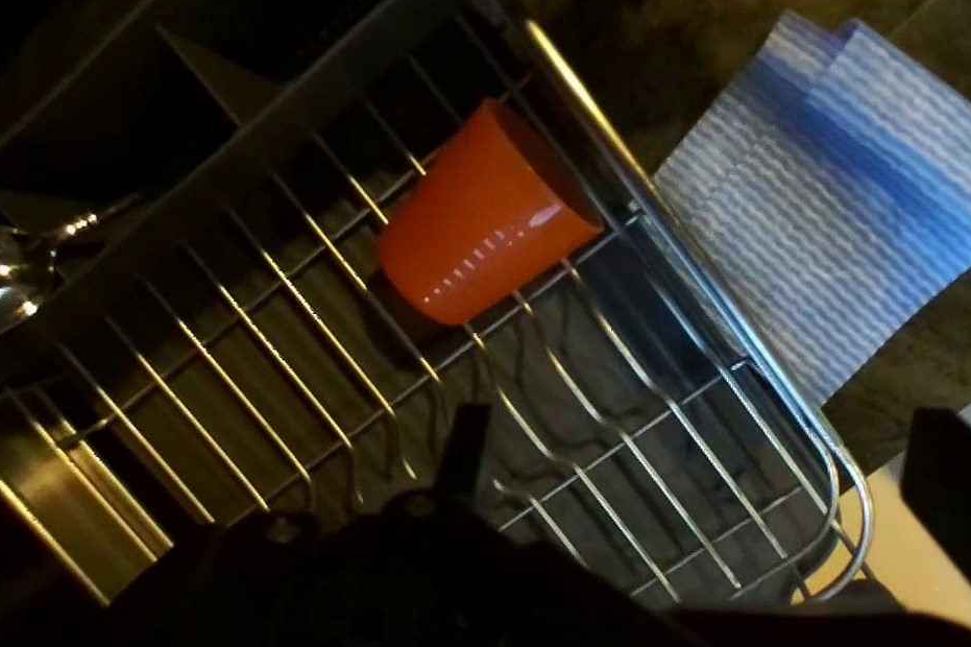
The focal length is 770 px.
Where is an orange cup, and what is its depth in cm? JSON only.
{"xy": [489, 218], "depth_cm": 31.6}
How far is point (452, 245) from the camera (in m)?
0.324
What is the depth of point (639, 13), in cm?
40.9
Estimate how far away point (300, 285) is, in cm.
40.0
